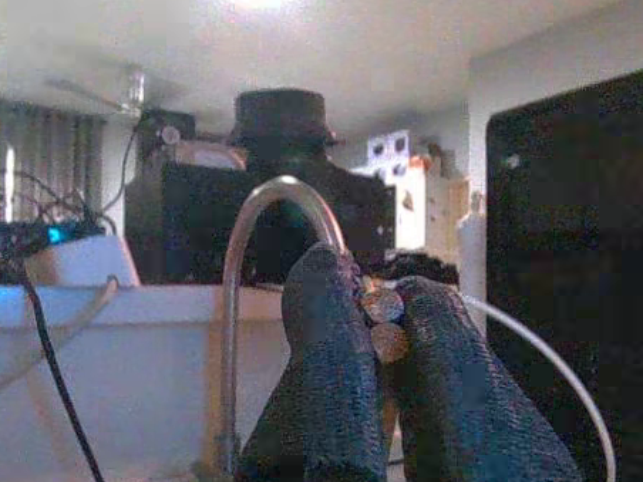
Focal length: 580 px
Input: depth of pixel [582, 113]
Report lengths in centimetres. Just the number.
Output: 57.9
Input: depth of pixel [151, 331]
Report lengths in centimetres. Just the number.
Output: 53.5
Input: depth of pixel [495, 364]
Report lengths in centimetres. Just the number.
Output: 7.5
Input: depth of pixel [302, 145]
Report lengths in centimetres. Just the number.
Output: 76.9
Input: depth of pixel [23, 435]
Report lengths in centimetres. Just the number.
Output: 47.2
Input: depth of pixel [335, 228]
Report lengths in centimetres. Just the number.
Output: 42.0
